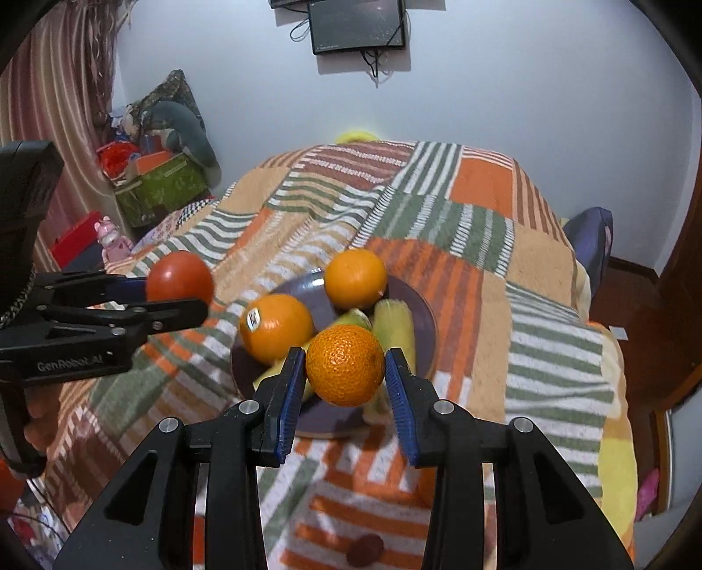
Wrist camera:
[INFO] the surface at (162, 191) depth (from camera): 114.4 centimetres.
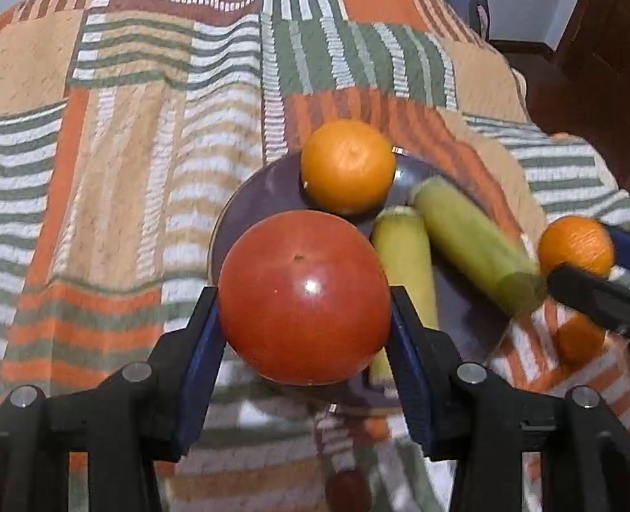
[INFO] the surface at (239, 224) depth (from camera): 25.0 centimetres.
